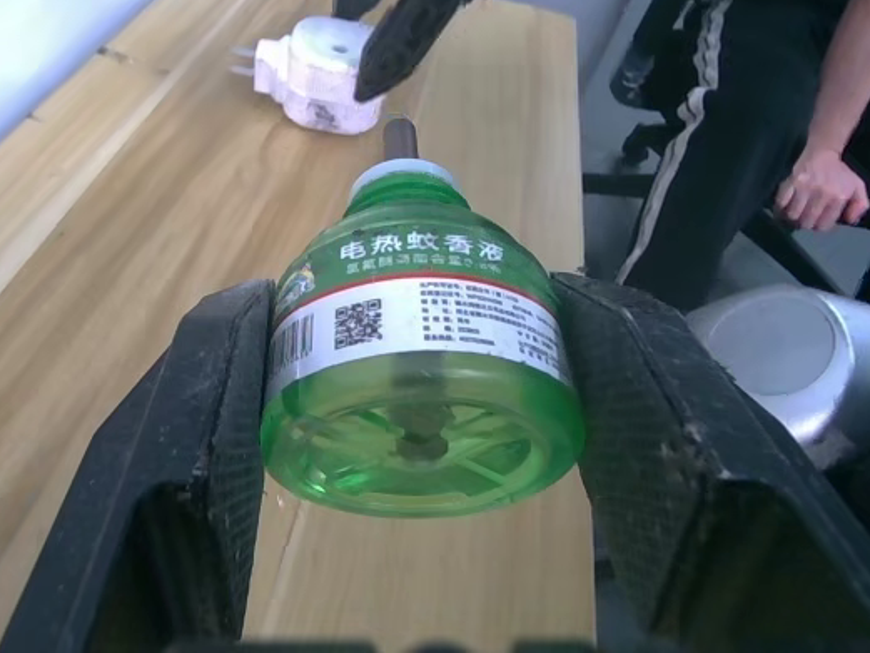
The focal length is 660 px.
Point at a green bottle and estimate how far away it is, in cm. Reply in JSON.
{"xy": [416, 353], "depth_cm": 7.0}
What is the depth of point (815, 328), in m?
0.31
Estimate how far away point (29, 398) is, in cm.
22.0
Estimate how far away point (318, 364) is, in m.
0.07
